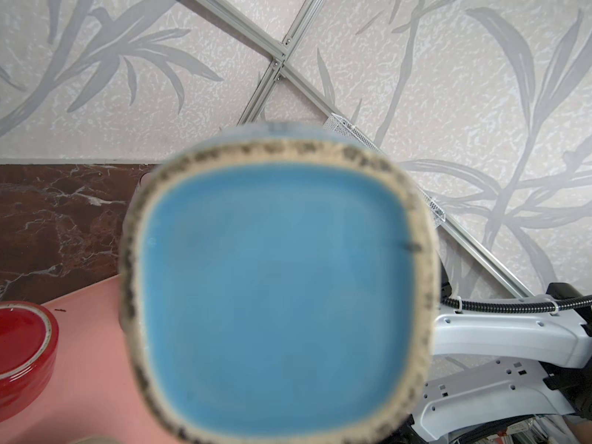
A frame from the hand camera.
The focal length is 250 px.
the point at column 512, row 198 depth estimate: 58.6 centimeters
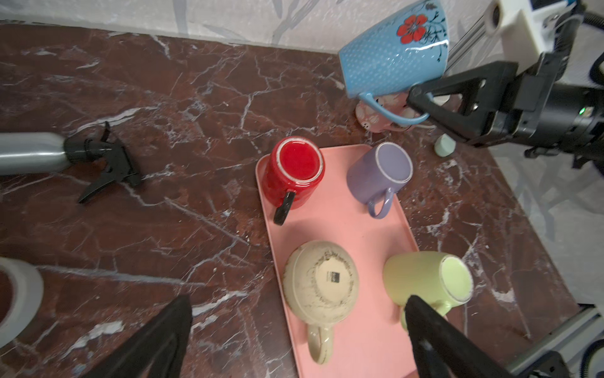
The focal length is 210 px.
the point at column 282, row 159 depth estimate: 29.8 centimeters
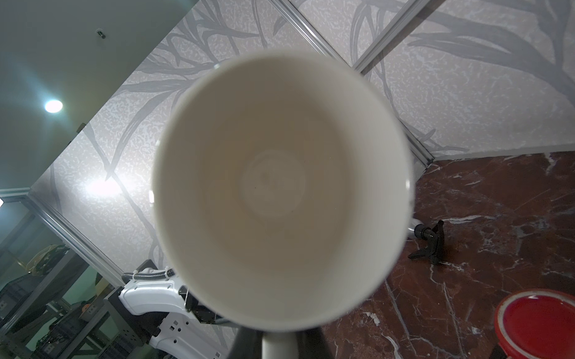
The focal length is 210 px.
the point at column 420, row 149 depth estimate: 76.6 centimeters
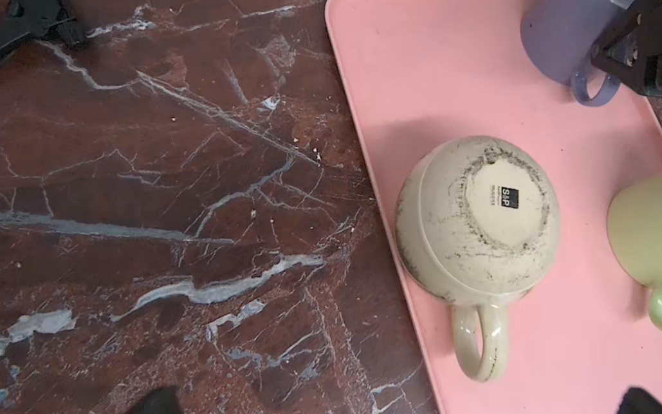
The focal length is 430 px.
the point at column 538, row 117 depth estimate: 34.4 centimeters
